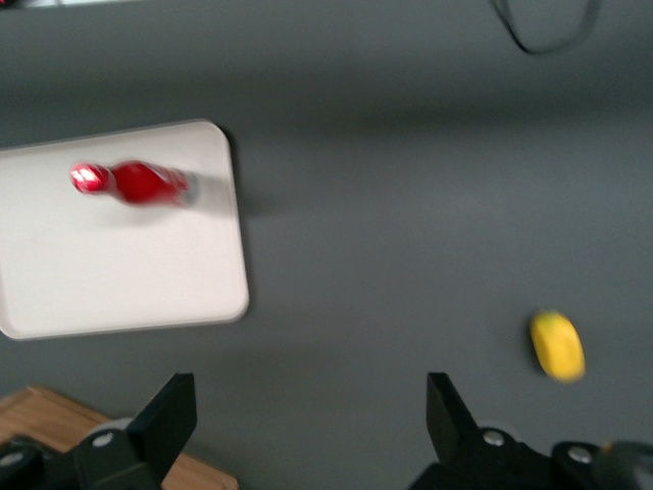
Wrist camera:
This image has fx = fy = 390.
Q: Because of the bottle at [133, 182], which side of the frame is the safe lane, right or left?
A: Right
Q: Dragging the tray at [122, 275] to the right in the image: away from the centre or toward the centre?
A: Toward the centre
